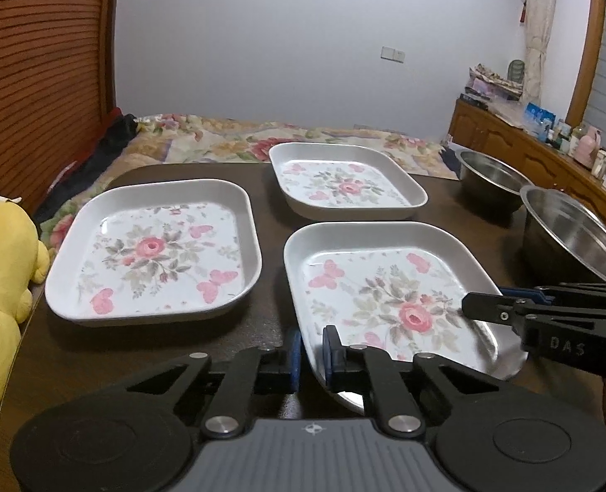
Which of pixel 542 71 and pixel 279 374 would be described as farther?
pixel 542 71

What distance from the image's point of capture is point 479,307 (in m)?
0.18

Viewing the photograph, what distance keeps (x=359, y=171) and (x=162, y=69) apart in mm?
1942

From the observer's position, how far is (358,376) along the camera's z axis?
0.09 meters

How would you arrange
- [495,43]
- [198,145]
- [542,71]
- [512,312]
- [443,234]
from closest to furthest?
[512,312]
[443,234]
[198,145]
[542,71]
[495,43]

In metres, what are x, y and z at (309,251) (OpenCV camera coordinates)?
(0.005, 0.004, 0.225)

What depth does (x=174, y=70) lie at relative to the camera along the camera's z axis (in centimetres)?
166.4

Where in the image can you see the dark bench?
(154, 360)

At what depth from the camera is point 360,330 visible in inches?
7.03

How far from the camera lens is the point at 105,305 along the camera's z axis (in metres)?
0.17

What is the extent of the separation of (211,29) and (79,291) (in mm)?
1988

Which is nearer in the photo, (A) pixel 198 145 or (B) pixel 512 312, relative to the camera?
(B) pixel 512 312

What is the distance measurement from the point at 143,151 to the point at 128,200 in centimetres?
81.5

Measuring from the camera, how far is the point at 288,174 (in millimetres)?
328

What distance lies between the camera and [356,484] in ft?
0.13

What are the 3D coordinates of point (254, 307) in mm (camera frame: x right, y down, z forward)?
(-30, 38, 189)

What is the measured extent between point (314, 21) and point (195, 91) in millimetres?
887

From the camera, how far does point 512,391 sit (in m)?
0.06
